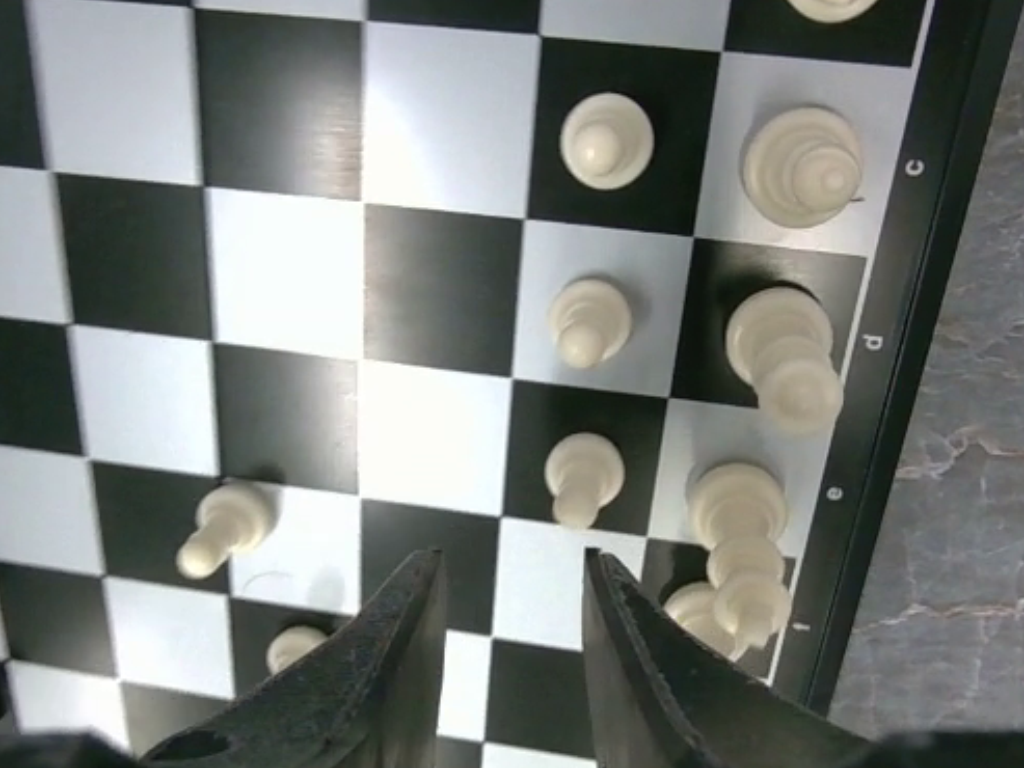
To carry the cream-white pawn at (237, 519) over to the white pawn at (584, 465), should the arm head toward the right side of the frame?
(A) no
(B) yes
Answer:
B
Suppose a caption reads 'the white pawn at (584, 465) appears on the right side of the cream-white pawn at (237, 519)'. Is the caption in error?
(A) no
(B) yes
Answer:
A
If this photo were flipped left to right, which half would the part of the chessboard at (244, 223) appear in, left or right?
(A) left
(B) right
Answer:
B
